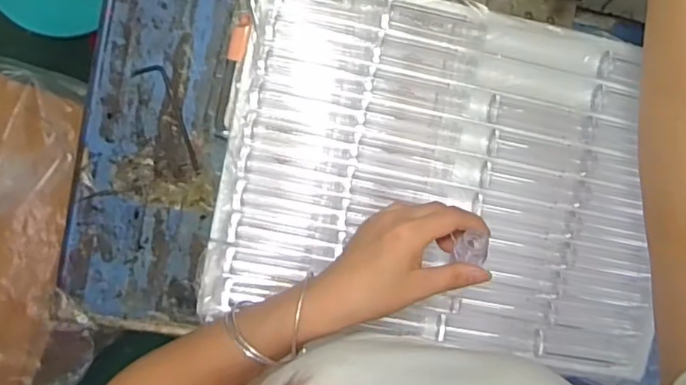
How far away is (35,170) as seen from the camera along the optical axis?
0.814 m

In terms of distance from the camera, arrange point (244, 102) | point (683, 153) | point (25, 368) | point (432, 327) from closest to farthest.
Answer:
point (683, 153)
point (244, 102)
point (432, 327)
point (25, 368)

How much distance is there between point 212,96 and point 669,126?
0.393 meters

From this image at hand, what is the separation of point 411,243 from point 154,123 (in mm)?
294

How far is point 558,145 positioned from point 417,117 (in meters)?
0.129

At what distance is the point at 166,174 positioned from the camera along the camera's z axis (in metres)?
0.551

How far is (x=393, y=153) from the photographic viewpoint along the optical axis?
477 mm

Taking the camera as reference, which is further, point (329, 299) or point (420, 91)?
point (420, 91)

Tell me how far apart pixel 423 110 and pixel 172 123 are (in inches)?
9.37

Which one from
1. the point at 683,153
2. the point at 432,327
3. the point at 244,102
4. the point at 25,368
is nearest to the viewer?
the point at 683,153

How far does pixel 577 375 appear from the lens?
20.27 inches

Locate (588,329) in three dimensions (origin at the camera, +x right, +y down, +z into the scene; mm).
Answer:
(227, 127, 499)

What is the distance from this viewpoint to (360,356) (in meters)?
0.306

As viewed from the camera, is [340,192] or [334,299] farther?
[340,192]

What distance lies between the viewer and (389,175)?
1.569 feet

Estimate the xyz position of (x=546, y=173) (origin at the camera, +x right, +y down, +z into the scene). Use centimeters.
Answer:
(18.3, -1.7, 48.0)

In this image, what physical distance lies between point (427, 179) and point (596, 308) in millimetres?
198

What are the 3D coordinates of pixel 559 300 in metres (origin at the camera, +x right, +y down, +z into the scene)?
(0.198, 0.099, 0.494)

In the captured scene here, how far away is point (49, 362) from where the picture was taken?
2.861 feet

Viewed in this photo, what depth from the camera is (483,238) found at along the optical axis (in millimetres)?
395

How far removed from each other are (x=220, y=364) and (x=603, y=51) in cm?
40.5

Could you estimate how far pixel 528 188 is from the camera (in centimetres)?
48.2

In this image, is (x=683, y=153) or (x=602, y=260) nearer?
(x=683, y=153)
